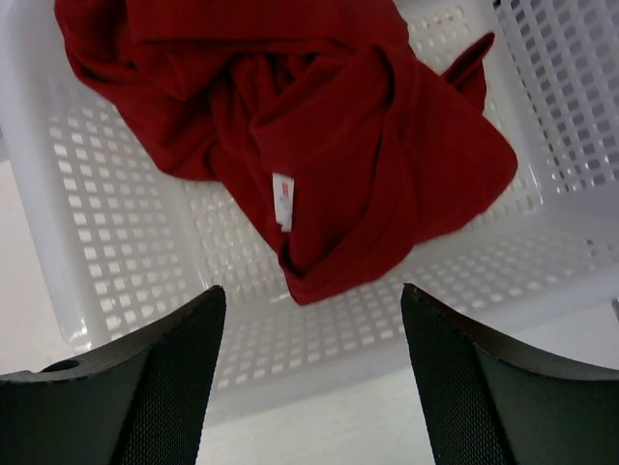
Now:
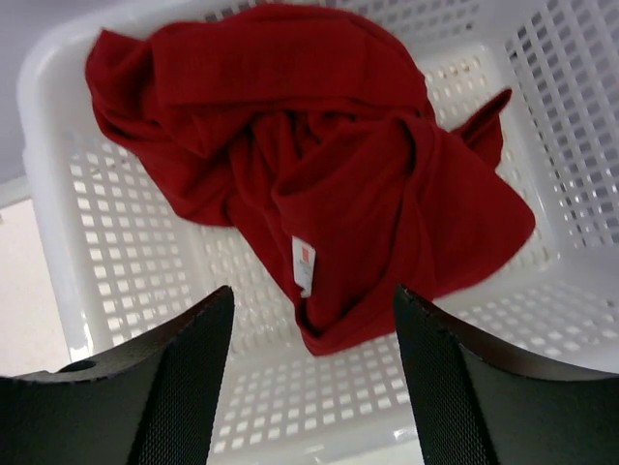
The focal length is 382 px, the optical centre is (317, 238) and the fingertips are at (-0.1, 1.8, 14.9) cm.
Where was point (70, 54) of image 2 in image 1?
out of view
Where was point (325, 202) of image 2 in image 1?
[302, 131]
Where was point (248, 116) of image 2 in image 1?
[226, 57]
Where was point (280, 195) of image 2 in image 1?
[258, 126]
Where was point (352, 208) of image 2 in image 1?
[330, 139]
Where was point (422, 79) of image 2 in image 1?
[404, 25]
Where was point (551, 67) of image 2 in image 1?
[534, 9]
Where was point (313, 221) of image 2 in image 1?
[291, 151]
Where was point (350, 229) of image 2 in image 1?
[329, 160]
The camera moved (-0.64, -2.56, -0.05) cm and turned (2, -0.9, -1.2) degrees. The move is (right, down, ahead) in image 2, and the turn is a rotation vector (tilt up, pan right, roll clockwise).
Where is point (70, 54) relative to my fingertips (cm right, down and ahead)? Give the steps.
Same point in image 1: out of view, so can't triangulate
Depth by eye ≈ 21.1 cm
Right of the camera ≈ -13.9 cm
Down from the camera ≈ -10.3 cm
From the fingertips = (right, down, depth) − fingertips = (-13.9, -10.3, 21.1) − (-0.1, 1.8, 14.9) = (-13.8, -12.1, 6.2) cm
Between the fingers? no
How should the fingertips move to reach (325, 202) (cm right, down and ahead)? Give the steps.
Same point in image 1: (302, 131)
Lens distortion: small
With the camera's turn undone = (302, 131) rotated by (-2, 0.9, 1.2) degrees = (310, 145)
Shift in y = 145 − 202 = -57 px
Pixels from centre = 145 − 238 = -93 px
Depth = (focal length × move down − pixels from centre × move ahead) ÷ shift = (382 × (-2.56) − (-93) × (-0.05)) ÷ (-57) = (-977.92 − 4.65) ÷ (-57) = -982.57 ÷ (-57) = 17.2 cm
Right of the camera = (x − centre x) × depth ÷ focal length = (325 − 317) × 17.2 ÷ 382 = 0.4 cm
Down from the camera = (y − centre y) × depth ÷ focal length = (202 − 238) × 17.2 ÷ 382 = -1.6 cm
From the fingertips = (right, down, depth) − fingertips = (0.4, -1.6, 17.2) − (-0.1, 1.8, 14.9) = (0.5, -3.4, 2.3) cm
Between the fingers? no
